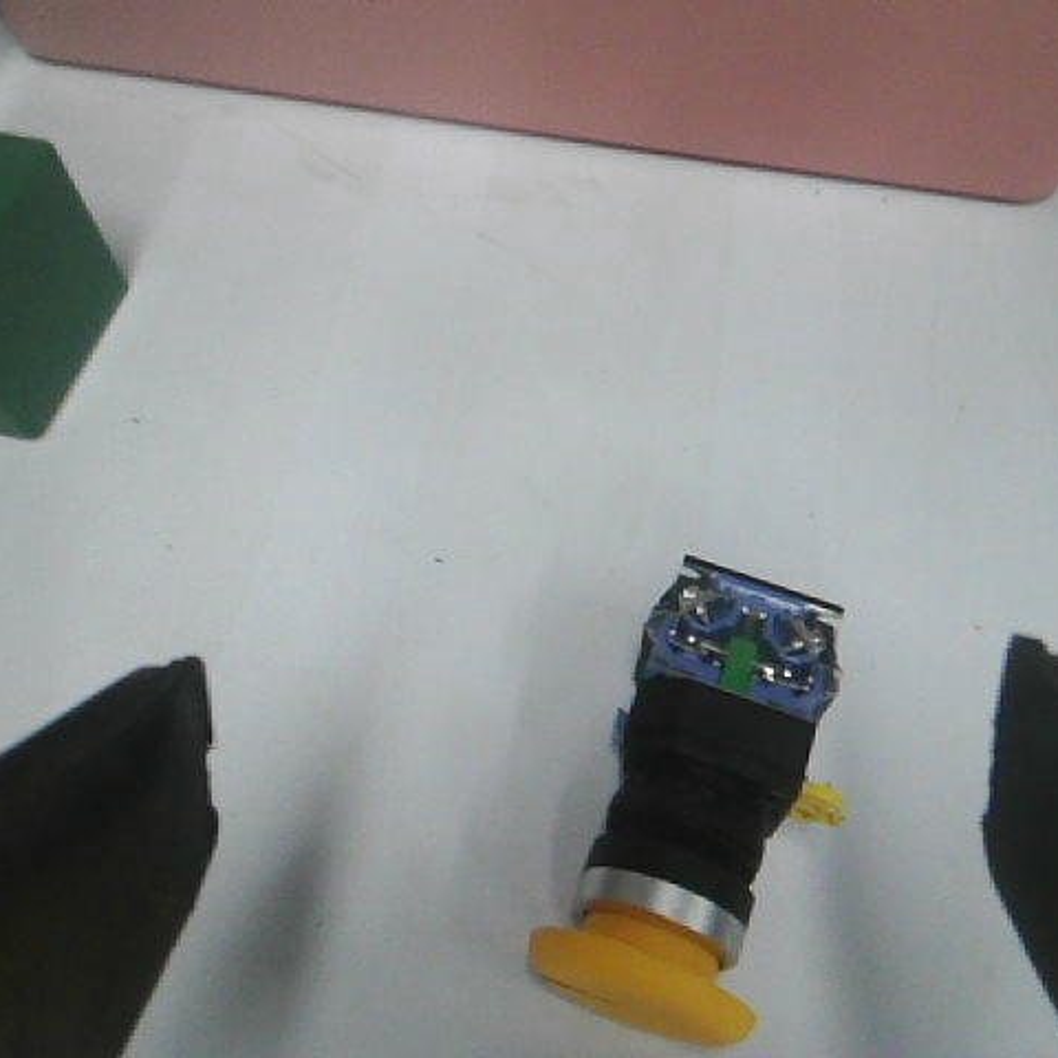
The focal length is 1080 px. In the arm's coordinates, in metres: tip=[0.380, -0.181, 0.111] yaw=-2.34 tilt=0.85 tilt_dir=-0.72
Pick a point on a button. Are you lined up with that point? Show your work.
Button: at (708, 827)
Spot straight below the gripper: (598, 889)
Gap right in the picture ≈ 0.019 m
Gap up in the picture ≈ 0.010 m
Picture right, in the arm's axes = (cos(yaw), sin(yaw)) = (cos(-2.34), sin(-2.34)) = (-0.696, -0.718)
Picture up, in the arm's axes = (-sin(yaw), cos(yaw)) = (0.718, -0.696)
Move = gap right · picture right + gap up · picture up = 0.019 · (-0.696, -0.718) + 0.010 · (0.718, -0.696) = (-0.006, -0.021) m
New position = tip + move = (0.380, -0.181) + (-0.006, -0.021) = (0.374, -0.202) m
Length of the move = √((-0.006)² + (-0.021)²) = 0.022 m
Lined up (within 0.02 m)? 0.022 ≥ 0.02, so no
